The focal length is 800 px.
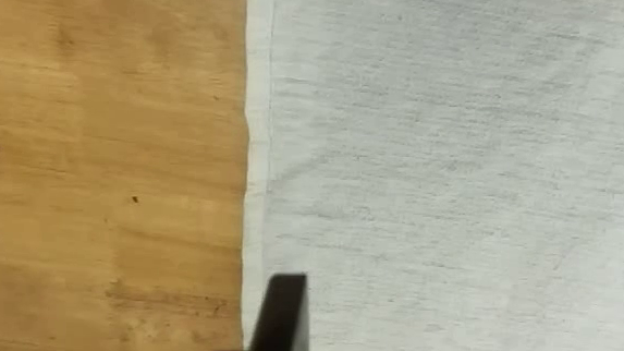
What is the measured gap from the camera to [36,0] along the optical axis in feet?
1.638

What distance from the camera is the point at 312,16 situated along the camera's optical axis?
1.604 feet

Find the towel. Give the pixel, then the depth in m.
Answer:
[545, 122], 0.510 m

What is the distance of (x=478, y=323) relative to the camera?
59.3 centimetres

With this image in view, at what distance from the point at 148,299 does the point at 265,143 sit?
0.548ft

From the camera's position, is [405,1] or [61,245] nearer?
[405,1]

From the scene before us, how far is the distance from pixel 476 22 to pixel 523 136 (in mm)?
86

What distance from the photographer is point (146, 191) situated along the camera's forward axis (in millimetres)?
563

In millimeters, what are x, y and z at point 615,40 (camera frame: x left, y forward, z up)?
(-186, 478, 82)

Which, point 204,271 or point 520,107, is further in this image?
point 204,271

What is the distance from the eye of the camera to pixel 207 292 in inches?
23.83

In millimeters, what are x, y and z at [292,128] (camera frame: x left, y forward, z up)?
(12, 527, 31)

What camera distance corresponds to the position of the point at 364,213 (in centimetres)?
55.4

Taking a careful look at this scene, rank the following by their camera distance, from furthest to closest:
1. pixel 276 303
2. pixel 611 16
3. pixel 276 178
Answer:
1. pixel 276 178
2. pixel 611 16
3. pixel 276 303

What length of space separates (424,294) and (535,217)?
10.1 cm

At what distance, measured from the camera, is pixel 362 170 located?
0.538 m

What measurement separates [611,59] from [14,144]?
0.393 m

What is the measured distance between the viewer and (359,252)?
570 mm
